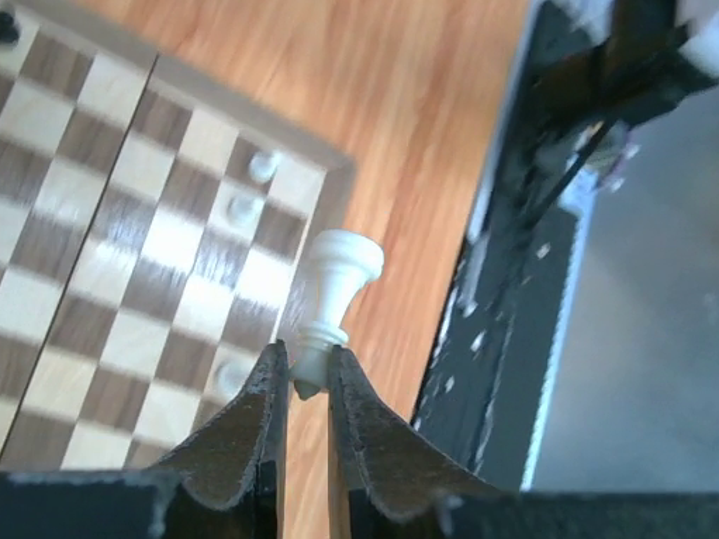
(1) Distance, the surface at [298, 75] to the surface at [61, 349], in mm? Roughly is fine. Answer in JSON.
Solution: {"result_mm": 241}
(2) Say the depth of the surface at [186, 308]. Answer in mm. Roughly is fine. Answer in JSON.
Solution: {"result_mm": 334}
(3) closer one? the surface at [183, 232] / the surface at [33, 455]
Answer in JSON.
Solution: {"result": "surface at [33, 455]"}
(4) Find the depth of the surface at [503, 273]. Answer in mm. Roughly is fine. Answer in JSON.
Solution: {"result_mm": 510}
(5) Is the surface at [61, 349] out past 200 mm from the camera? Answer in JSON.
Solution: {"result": true}
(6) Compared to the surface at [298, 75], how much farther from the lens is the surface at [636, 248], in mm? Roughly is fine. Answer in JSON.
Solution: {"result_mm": 194}
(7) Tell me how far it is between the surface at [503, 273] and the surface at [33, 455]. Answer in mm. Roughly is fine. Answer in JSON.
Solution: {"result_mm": 368}
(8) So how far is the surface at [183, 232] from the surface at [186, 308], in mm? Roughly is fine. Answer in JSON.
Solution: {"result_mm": 43}
